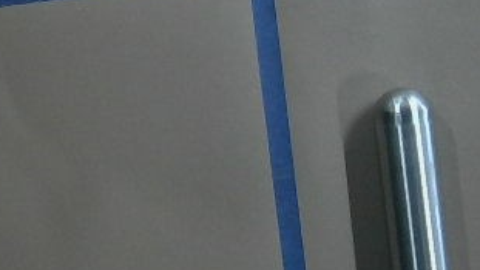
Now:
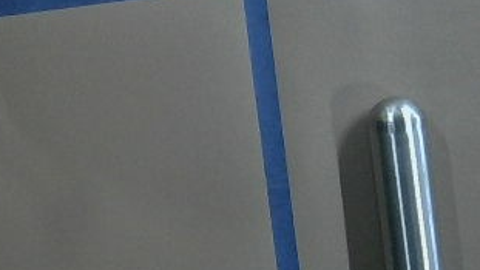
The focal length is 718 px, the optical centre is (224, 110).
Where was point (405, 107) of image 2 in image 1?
[411, 98]
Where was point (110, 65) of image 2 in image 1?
[116, 55]
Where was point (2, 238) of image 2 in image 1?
[7, 227]
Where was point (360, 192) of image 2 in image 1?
[366, 183]
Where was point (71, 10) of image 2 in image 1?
out of view
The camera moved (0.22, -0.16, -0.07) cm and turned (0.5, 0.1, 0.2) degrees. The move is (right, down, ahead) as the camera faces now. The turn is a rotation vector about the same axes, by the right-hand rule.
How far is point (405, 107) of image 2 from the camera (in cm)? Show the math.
Match in image 1: (411, 98)
Lens distortion: small
Without the rotation = (411, 98) rotated by (-0.5, -0.1, -0.2) degrees = (410, 104)
Shift in x = 410 - 405 = 5 px, too small to triangulate
Depth ~ 29.5 cm
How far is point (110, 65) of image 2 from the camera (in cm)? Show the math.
Match in image 1: (116, 55)
Lens distortion: small
Without the rotation = (116, 55) rotated by (-0.5, -0.1, -0.2) degrees = (115, 62)
Shift in x = 115 - 110 = 5 px, too small to triangulate
Depth ~ 30.6 cm
